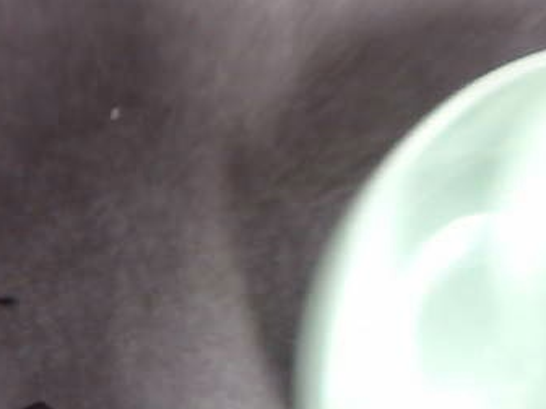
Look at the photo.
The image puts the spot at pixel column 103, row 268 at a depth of 0.170 m.
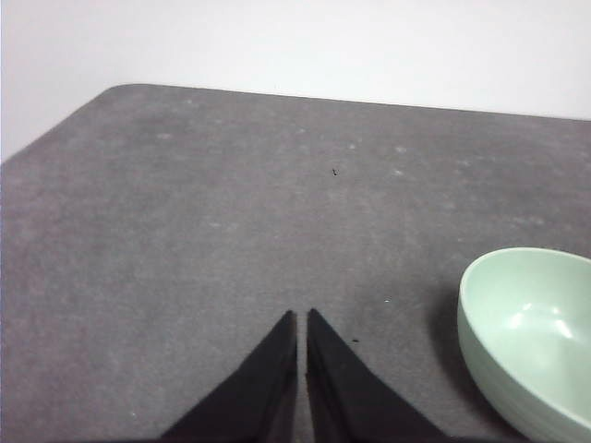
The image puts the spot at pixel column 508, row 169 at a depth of 0.530 m.
